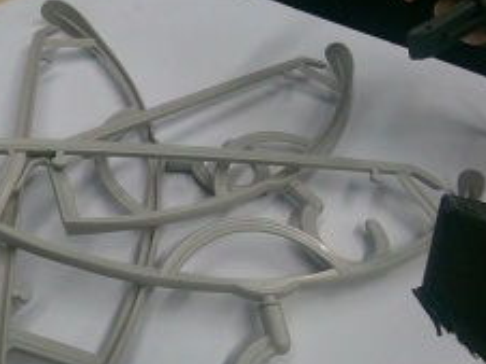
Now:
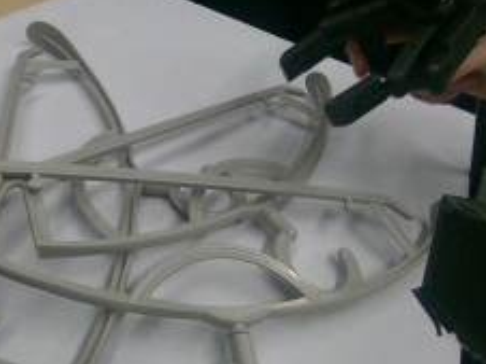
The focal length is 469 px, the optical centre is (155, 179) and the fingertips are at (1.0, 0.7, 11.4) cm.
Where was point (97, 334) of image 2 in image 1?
[128, 309]
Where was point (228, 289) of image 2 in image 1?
[256, 261]
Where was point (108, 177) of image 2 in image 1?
[131, 153]
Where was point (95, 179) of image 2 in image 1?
[119, 155]
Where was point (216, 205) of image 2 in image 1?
[240, 179]
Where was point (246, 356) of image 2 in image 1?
[277, 328]
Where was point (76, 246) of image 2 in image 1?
[102, 222]
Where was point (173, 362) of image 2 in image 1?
[204, 335]
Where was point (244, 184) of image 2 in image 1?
[267, 157]
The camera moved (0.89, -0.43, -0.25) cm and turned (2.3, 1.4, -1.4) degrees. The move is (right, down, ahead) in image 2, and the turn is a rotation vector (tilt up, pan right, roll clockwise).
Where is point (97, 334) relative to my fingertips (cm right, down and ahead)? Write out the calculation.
In image 1: (128, 309)
Lens distortion: small
With the camera's turn undone = (128, 309) rotated by (-2.3, -1.4, 1.4) degrees = (113, 329)
Parallax in x = 113 - 97 = 16 px
Pixels from centre = 113 - 155 = -42 px
Depth = (focal length × move right - pixels from centre × move ahead) / parallax = (469 × 0.89 - (-42) × (-0.25)) / 16 = (417.41 - 10.5) / 16 = 406.91 / 16 = 25.4 cm
Right of the camera = (x - centre x) × depth / focal length = (97 - 155) × 25.4 / 469 = -3.1 cm
Down from the camera = (y - centre y) × depth / focal length = (334 - 179) × 25.4 / 469 = 8.4 cm
Offset = (right, down, depth) - fingertips = (-3.1, 8.4, 25.4) - (1.0, 0.7, 11.4) = (-4.1, 7.7, 14.0) cm
If I closed now, would that point be between the fingertips? no
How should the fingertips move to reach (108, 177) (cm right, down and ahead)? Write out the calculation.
In image 1: (131, 153)
Lens distortion: small
With the camera's turn undone = (131, 153) rotated by (-2.3, -1.4, 1.4) degrees = (120, 171)
Parallax in x = 120 - 108 = 12 px
Pixels from centre = 120 - 155 = -35 px
Depth = (focal length × move right - pixels from centre × move ahead) / parallax = (469 × 0.89 - (-35) × (-0.25)) / 12 = (417.41 - 8.75) / 12 = 408.66 / 12 = 34.1 cm
Right of the camera = (x - centre x) × depth / focal length = (108 - 155) × 34.1 / 469 = -3.4 cm
Down from the camera = (y - centre y) × depth / focal length = (177 - 179) × 34.1 / 469 = -0.1 cm
Offset = (right, down, depth) - fingertips = (-3.4, -0.1, 34.1) - (1.0, 0.7, 11.4) = (-4.4, -0.8, 22.7) cm
If I closed now, would that point be between the fingertips? no
